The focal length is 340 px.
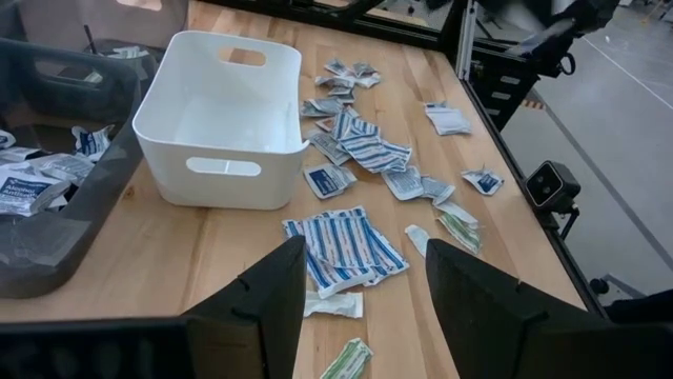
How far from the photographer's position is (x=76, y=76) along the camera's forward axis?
1.016ft

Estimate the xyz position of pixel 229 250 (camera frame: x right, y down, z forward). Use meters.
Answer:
(-0.095, 0.050, 0.293)

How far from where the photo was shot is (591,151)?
7.621ft

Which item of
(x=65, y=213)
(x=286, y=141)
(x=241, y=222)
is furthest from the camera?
(x=286, y=141)

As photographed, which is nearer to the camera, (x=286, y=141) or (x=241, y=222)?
(x=241, y=222)

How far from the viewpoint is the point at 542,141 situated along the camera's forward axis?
228.3 centimetres

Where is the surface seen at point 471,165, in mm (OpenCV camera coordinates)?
(178, -36, 458)

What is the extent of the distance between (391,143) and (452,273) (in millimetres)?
364

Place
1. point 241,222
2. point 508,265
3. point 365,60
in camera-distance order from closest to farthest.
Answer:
1. point 241,222
2. point 508,265
3. point 365,60

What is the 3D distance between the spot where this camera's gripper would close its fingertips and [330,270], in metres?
0.194

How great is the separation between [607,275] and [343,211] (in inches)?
68.79

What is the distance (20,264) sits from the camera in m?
0.220

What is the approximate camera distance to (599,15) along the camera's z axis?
673 mm

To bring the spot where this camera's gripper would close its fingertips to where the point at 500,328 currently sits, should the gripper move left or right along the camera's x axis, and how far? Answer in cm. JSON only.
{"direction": "right", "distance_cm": 2.2}

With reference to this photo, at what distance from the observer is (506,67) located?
2.451 ft

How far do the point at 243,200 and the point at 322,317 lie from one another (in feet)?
0.413

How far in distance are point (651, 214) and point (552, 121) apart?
2.919 feet

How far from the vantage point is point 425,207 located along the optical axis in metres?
0.382

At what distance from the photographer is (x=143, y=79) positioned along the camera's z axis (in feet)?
0.993

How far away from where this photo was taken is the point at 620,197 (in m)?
2.020

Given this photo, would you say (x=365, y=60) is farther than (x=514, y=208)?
Yes

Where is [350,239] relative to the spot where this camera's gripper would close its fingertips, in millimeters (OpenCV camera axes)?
(1, 26, 215)

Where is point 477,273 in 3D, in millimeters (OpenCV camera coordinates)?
(33, 19, 80)

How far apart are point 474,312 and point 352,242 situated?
248 millimetres

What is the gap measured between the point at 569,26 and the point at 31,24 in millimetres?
892

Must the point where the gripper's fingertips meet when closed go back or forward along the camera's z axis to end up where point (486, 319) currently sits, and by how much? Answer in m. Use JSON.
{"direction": "back", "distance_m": 0.038}

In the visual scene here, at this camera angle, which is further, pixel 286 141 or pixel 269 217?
pixel 286 141
